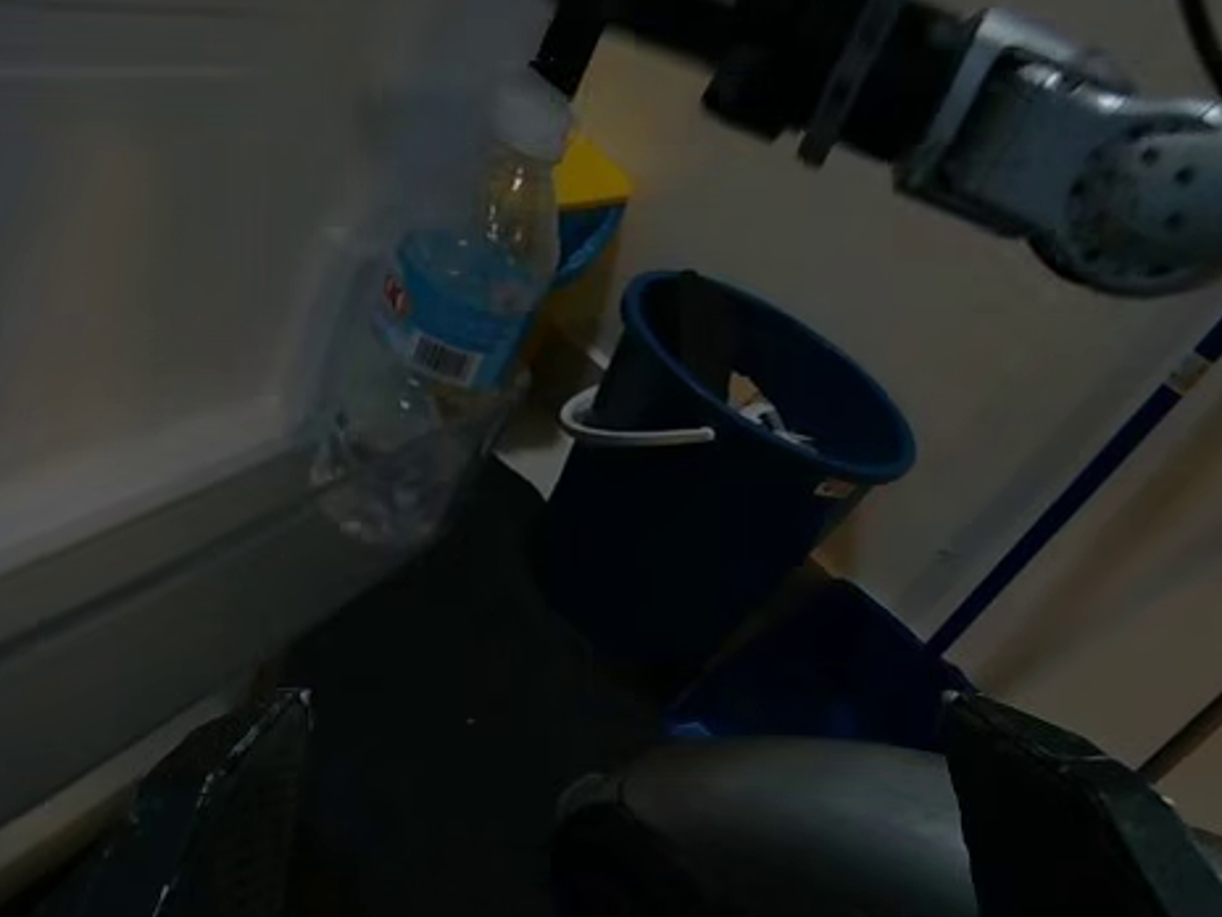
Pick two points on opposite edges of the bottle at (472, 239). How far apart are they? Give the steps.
Real size ≈ 20.3 cm
Edges: (365, 539), (532, 75)
Size in pixels = √((532 − 365)² + (539 − 75)²) = 493 px
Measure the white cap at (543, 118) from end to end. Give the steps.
Real size ≈ 2.6 cm
Edges: (496, 103), (569, 127)
Size in pixels = √((569 − 496)² + (127 − 103)²) = 77 px
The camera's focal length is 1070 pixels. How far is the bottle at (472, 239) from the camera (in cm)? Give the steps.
Distance from the camera = focal length × real size ÷ size in pixels = 1070 × 20.3 ÷ 493 = 44.1 cm
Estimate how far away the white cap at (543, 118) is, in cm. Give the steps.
Distance from the camera = focal length × real size ÷ size in pixels = 1070 × 2.6 ÷ 77 = 36.1 cm
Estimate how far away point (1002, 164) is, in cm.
32.9
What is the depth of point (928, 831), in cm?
36.7
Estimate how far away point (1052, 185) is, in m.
0.324
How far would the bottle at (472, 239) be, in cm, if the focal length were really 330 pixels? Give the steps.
Distance from the camera = focal length × real size ÷ size in pixels = 330 × 20.3 ÷ 493 = 13.6 cm
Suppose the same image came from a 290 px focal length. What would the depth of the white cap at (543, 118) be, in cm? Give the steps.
Distance from the camera = focal length × real size ÷ size in pixels = 290 × 2.6 ÷ 77 = 9.8 cm
